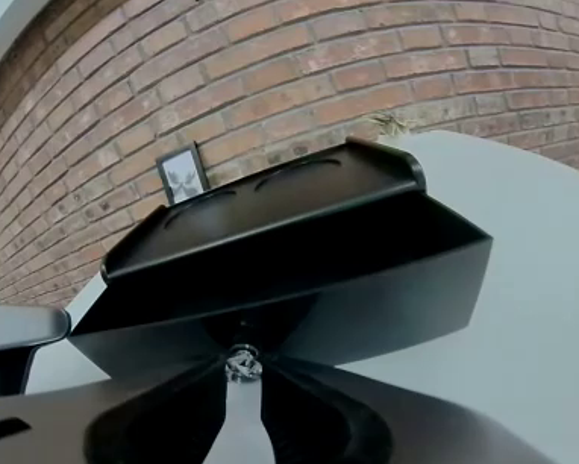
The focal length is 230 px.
**Question:** Tell me the distance between the camera and point (x=382, y=120). Use mm. Leave out the unit.
**Answer:** 367

**Question:** Distance from point (x=173, y=149) to point (x=125, y=191)? Use mm. Leave out the unit.
**Answer:** 192

**Question:** Where along the depth axis is point (x=173, y=149), counting from the camera? Use mm. Leave out the unit.
**Answer:** 484

**Question:** What depth does the camera see point (x=61, y=319) at? Use mm. Leave out the unit.
**Answer:** 110

**Question:** Point (x=68, y=378) is how far from the camera? Use mm. Leave out the unit.
**Answer:** 147

